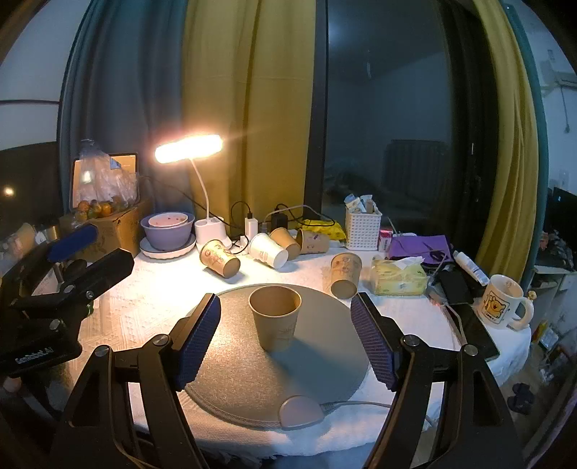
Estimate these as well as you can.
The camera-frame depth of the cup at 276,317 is 26.2 cm.
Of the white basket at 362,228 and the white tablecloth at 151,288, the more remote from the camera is the white basket.
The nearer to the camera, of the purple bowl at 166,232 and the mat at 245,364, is the mat.
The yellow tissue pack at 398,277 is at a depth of 41.5 cm.
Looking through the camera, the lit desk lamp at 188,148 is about 43.3 cm away.
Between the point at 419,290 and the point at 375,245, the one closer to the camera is the point at 419,290.
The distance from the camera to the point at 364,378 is 25.0 cm.
